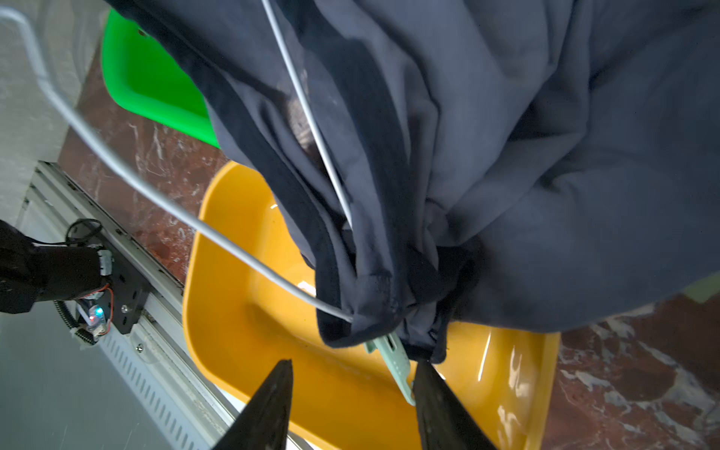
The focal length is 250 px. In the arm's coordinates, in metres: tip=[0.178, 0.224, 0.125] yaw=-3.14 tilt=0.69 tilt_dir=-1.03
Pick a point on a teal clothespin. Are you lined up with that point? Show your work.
Teal clothespin: at (393, 358)
Where the gripper would land, going straight down: (391, 331)
Gap right in the image: about 0.000 m
Gap up in the image: about -0.015 m
Image right, in the arm's axes = (cos(yaw), sin(yaw)) = (cos(-3.14), sin(-3.14)) = (-1.000, -0.002)
Image up, in the arm's axes = (-sin(yaw), cos(yaw)) = (0.002, -1.000)
Move = gap right * image right + gap up * image up = 0.000 * (-1.000, -0.002) + (-0.015) * (0.002, -1.000) = (0.000, 0.015) m
Goal = tip + move = (0.178, 0.224) + (0.000, 0.015) = (0.178, 0.239) m
Distance to move = sqrt(0.000^2 + 0.015^2) = 0.015 m
Lined up (within 0.02 m)? 0.015 < 0.02, so yes
